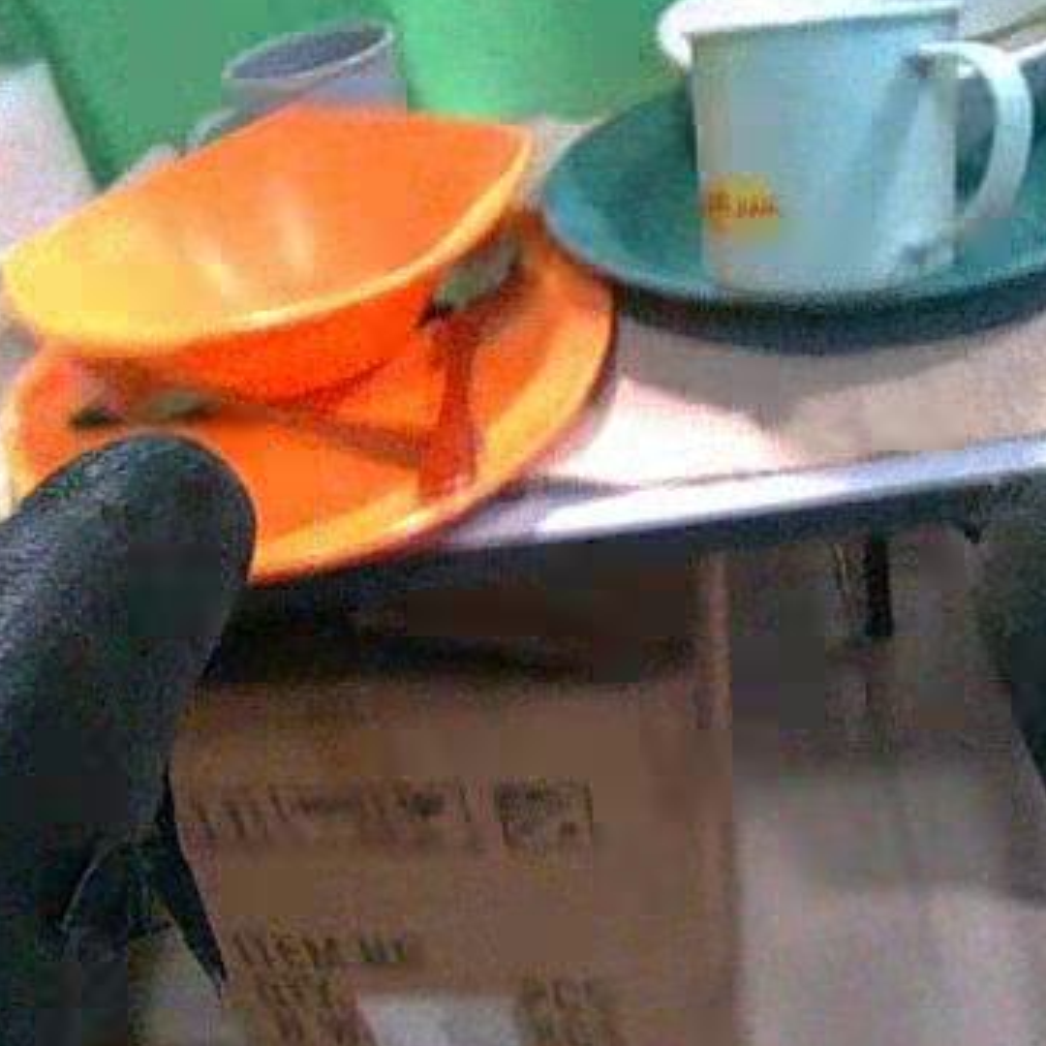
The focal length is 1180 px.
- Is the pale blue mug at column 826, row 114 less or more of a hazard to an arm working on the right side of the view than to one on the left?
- More.
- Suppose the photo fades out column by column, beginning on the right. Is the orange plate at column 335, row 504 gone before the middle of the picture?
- No.
